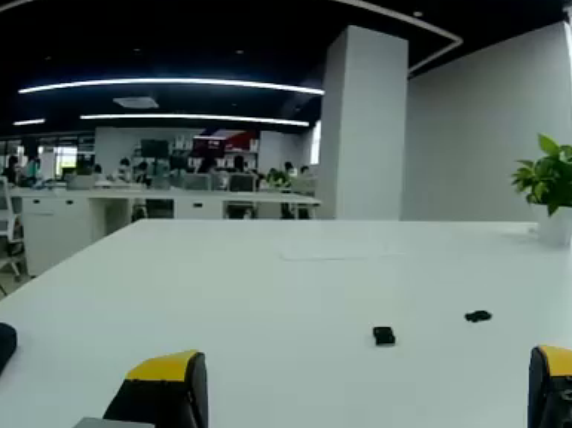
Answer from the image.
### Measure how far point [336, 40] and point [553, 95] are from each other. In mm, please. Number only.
2461

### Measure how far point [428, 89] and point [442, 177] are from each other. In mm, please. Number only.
1287

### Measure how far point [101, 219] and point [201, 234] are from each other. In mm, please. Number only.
2066

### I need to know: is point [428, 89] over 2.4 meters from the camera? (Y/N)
Y.

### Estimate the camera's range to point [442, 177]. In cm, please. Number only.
340.2

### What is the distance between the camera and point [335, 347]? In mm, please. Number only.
272

